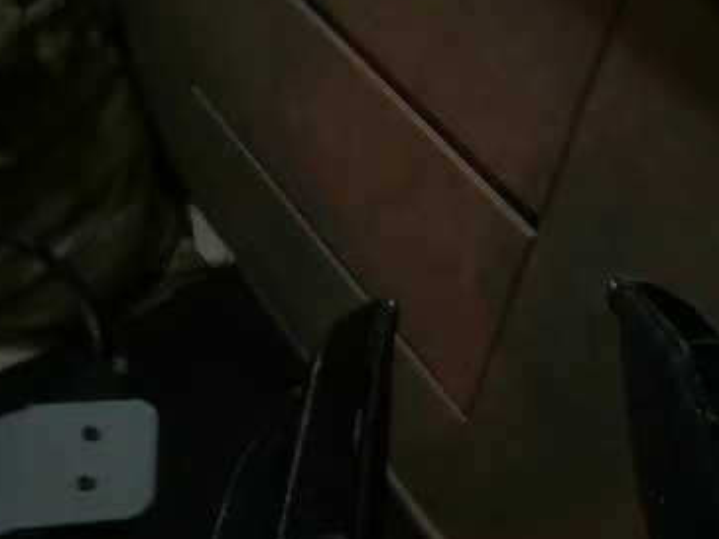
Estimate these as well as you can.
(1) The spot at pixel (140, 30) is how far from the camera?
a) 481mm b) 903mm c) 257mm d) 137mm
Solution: b
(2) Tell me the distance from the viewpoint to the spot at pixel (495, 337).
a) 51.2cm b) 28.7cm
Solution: a
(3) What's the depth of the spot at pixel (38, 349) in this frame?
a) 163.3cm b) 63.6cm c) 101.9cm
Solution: c
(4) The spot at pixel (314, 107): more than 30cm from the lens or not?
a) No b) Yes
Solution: b
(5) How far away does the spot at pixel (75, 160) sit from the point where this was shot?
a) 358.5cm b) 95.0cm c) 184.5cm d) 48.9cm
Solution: b
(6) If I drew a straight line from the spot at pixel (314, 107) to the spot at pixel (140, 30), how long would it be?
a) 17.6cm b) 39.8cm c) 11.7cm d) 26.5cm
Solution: b
